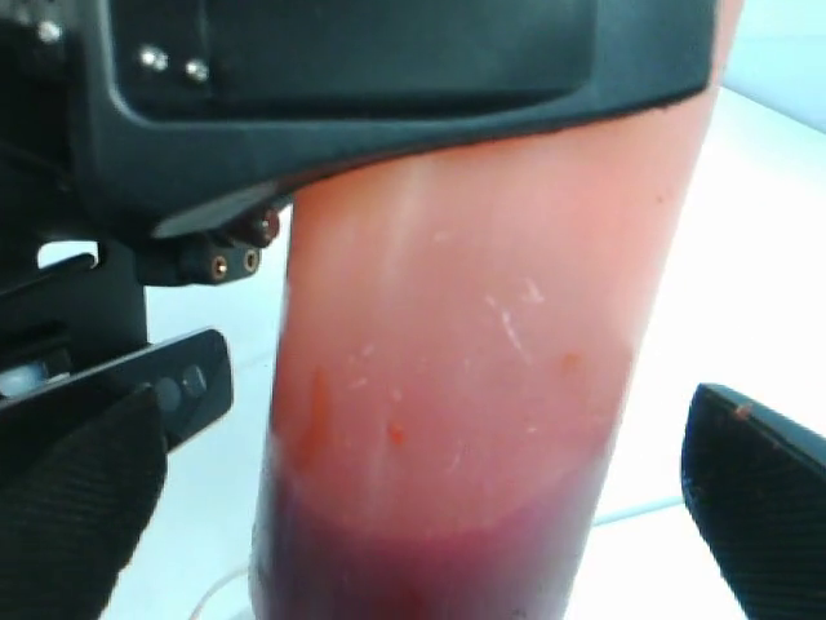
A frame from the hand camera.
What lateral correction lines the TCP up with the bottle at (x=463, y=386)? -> right by 0.6 centimeters
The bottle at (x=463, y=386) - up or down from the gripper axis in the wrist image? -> up
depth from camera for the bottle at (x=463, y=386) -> 9.3 centimeters
